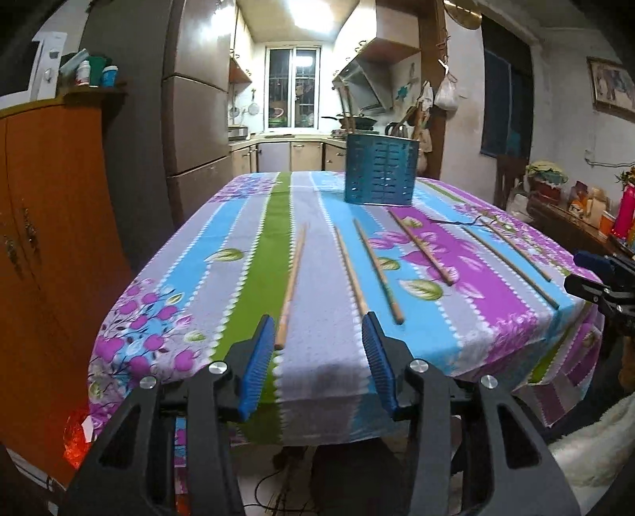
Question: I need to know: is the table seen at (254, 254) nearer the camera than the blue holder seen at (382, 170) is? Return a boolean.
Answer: True

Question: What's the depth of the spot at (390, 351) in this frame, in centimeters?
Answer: 8.7 centimeters.

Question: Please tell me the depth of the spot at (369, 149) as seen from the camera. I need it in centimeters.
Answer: 41.0 centimeters.

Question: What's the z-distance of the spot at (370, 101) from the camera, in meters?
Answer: 2.086 meters.

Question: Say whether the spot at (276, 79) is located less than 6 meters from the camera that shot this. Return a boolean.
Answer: True

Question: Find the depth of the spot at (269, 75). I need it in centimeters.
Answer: 264.4 centimeters.

